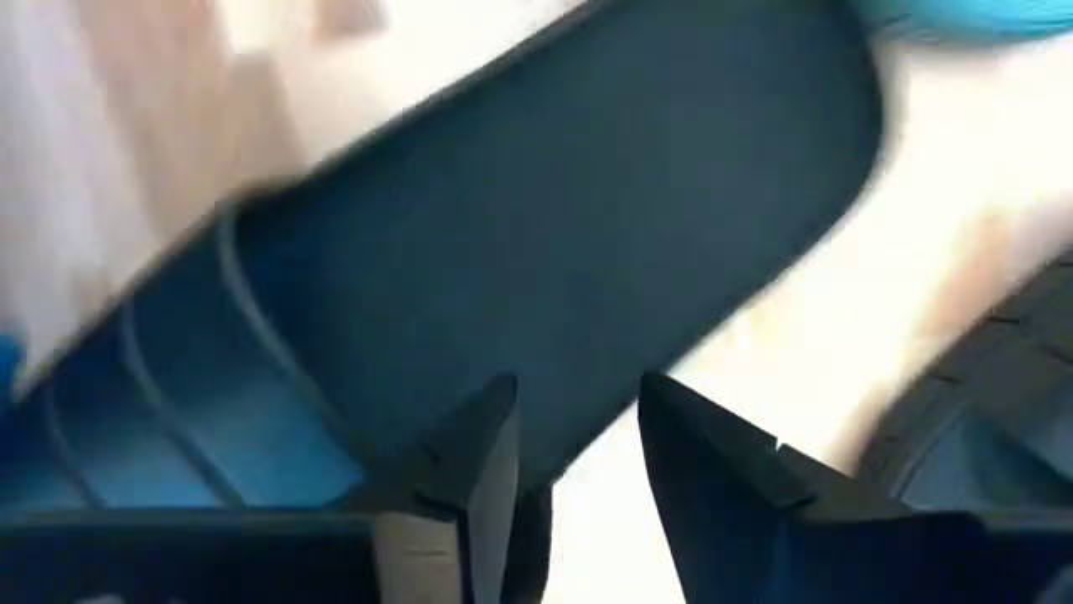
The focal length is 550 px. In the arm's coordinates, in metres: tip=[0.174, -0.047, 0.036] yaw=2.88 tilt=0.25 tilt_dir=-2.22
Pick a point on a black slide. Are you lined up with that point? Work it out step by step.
Black slide: pixel (554, 252)
Spot straight below the gripper: (570, 369)
Gap right in the image ≈ -0.004 m
Gap up in the image ≈ 0.029 m
Image right, in the arm's axes = (cos(yaw), sin(yaw)) = (cos(2.88), sin(2.88)) = (-0.966, 0.259)
Image up, in the arm's axes = (-sin(yaw), cos(yaw)) = (-0.259, -0.966)
Move = gap right * image right + gap up * image up = -0.004 * (-0.966, 0.259) + 0.029 * (-0.259, -0.966) = (-0.004, -0.029) m
Goal = tip + move = (0.174, -0.047) + (-0.004, -0.029) = (0.170, -0.076) m
Length of the move = sqrt((-0.004)^2 + (-0.029)^2) = 0.029 m
Lined up (within 0.02 m)? 0.029 >= 0.02, so no
